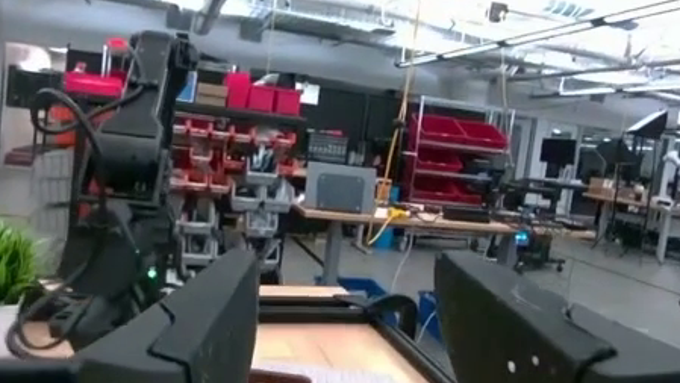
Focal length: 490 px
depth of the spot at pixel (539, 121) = 541.8 cm
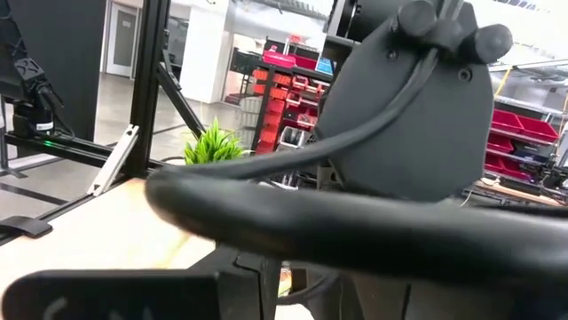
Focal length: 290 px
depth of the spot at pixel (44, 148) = 60.2 cm
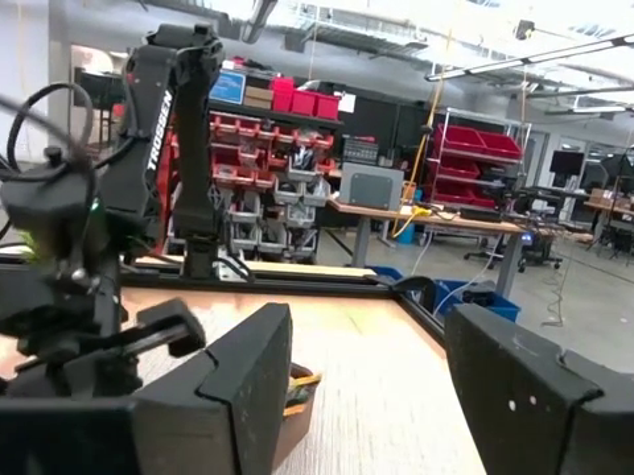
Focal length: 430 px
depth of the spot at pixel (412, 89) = 517.6 cm
